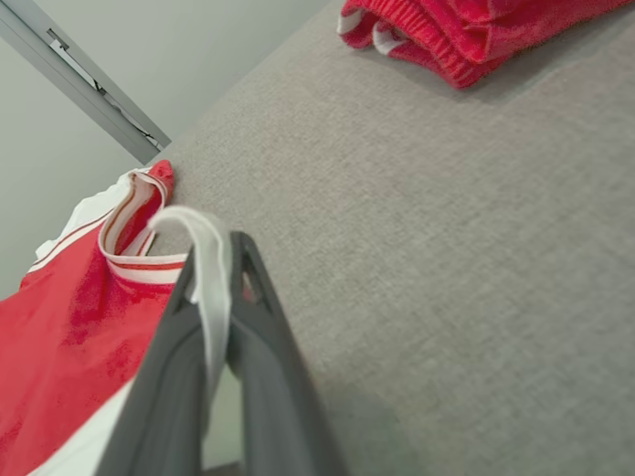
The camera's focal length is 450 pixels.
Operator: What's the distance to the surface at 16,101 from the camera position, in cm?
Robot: The depth is 59.0 cm.
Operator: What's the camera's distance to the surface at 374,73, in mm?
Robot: The depth is 259 mm.
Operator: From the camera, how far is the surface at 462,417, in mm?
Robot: Around 134 mm.
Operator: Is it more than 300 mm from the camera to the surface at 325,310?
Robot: No.
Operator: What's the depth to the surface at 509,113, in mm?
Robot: About 190 mm from the camera.
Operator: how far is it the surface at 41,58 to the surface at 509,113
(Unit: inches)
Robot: 25.4 in
